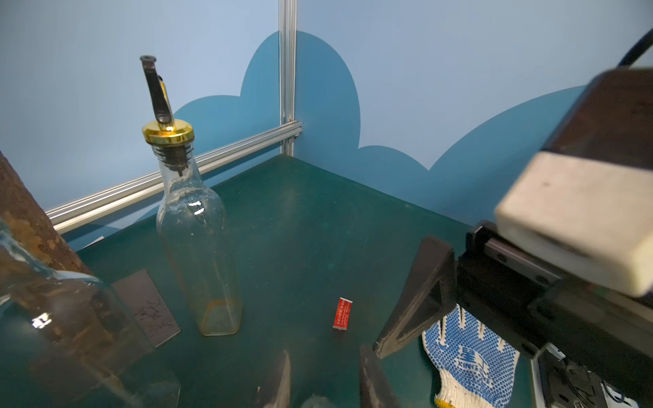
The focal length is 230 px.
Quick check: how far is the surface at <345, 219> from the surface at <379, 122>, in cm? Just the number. 27.9
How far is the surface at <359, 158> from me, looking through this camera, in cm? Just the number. 69.9
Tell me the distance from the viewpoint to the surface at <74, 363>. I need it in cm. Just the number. 13.7
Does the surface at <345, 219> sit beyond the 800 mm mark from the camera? no
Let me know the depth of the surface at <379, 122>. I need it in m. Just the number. 0.621
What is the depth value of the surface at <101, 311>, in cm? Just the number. 15.1
